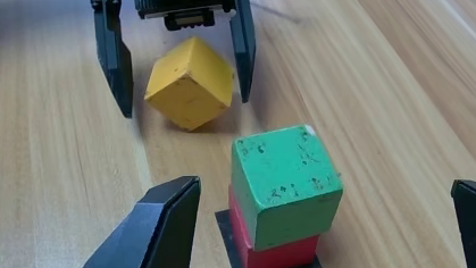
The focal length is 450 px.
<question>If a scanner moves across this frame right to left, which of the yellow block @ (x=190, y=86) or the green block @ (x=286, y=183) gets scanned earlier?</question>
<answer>The green block</answer>
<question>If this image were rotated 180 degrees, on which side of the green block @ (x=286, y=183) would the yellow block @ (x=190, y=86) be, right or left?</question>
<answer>Right</answer>
